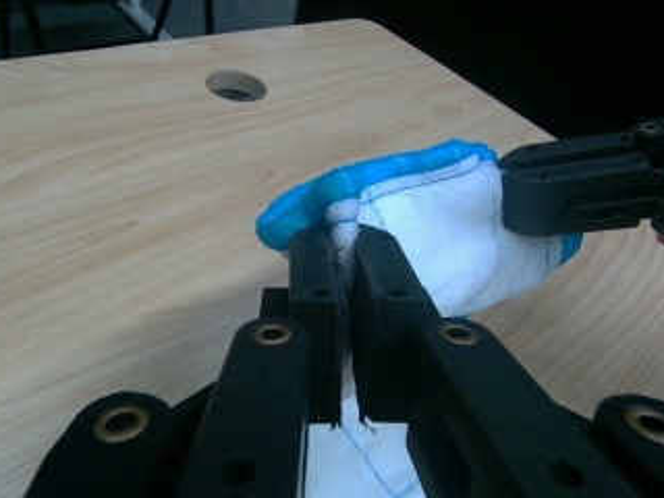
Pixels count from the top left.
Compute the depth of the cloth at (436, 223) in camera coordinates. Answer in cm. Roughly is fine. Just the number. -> 13
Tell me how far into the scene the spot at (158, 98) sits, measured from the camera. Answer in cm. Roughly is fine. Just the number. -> 33
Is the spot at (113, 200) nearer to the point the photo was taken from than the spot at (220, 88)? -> yep
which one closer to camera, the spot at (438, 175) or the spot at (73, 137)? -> spot at (438, 175)
